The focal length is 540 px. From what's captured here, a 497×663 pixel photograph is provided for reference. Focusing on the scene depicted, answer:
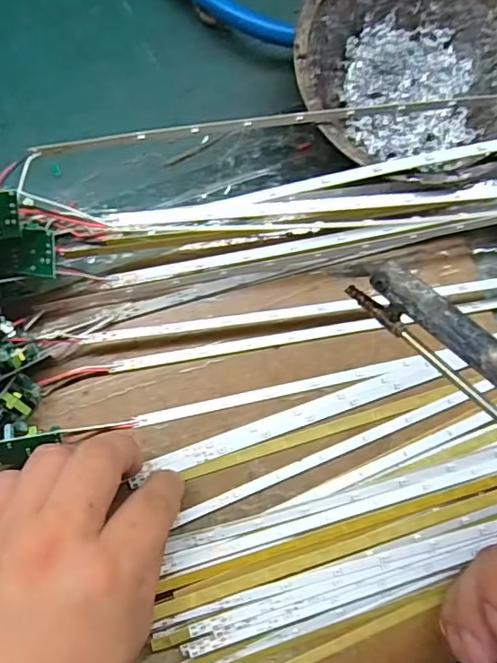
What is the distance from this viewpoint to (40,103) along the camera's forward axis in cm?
31.4

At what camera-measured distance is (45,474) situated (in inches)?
8.11

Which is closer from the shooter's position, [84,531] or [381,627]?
[84,531]

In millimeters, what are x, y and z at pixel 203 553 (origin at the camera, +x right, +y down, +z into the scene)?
(-23, 114, 259)

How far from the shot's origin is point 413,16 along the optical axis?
340 mm

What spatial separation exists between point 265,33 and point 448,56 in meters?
0.102

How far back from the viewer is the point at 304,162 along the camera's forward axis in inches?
12.90

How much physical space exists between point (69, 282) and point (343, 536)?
0.197 meters

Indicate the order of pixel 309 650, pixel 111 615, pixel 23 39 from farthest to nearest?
pixel 23 39
pixel 309 650
pixel 111 615

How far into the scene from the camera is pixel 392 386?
29.6cm

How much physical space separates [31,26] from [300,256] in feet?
0.667

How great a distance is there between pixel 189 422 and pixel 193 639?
0.110 metres

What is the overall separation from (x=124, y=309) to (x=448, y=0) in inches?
9.49

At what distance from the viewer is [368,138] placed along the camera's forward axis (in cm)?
32.6

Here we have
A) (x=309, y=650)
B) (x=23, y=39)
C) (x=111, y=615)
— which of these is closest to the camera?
(x=111, y=615)

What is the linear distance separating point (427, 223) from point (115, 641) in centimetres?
24.8

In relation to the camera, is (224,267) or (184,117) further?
(184,117)

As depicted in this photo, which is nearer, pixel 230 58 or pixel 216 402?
pixel 216 402

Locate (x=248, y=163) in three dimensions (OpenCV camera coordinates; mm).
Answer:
(-2, -92, 323)

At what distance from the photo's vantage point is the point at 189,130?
0.870 ft

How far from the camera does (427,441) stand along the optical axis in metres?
0.283

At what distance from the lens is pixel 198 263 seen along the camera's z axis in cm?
29.2

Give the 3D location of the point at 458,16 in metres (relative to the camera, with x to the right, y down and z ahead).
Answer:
(0.111, -0.167, 0.336)
